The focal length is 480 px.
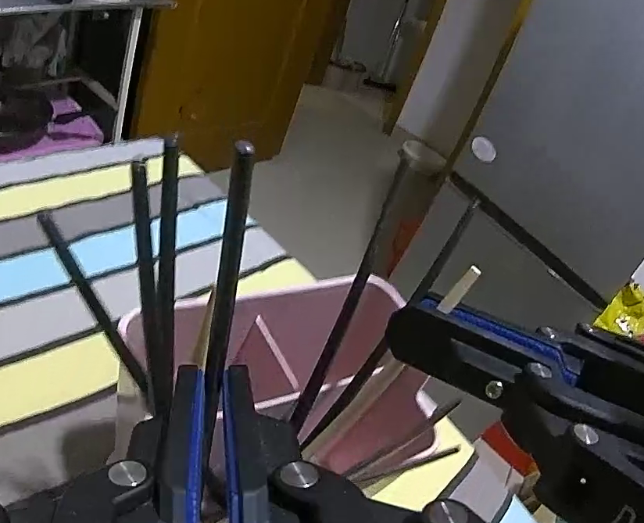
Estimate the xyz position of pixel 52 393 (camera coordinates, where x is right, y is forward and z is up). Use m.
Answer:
(-0.175, 0.274, -0.090)

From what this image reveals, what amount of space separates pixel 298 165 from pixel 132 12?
123.7 cm

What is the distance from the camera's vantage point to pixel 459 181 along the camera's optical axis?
1088mm

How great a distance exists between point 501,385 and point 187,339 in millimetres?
141

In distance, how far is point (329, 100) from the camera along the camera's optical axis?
3150 millimetres

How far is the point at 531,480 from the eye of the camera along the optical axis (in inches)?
48.22

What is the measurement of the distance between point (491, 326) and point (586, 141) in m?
0.930

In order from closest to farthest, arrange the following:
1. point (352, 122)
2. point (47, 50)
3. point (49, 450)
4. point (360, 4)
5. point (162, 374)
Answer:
1. point (162, 374)
2. point (49, 450)
3. point (47, 50)
4. point (352, 122)
5. point (360, 4)

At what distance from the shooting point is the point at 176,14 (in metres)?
1.261

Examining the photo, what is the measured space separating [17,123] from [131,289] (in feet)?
3.163

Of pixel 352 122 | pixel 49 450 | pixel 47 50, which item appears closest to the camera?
pixel 49 450

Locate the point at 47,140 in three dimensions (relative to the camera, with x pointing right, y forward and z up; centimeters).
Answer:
(-71.4, 109.1, 32.7)

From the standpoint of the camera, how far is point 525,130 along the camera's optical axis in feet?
3.118

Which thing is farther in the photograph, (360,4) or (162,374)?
(360,4)

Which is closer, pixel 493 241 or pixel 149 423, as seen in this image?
pixel 149 423

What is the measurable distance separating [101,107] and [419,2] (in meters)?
3.195

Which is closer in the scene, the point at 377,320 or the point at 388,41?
the point at 377,320

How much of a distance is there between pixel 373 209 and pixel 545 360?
81.60 inches

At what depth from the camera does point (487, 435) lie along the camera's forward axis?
1.328 m

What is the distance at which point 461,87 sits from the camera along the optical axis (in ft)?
8.716

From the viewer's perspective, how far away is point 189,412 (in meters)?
0.094

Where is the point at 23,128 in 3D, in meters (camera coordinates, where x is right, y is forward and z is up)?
(-0.748, 1.018, 0.346)

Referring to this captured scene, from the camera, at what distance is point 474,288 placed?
1.134 m
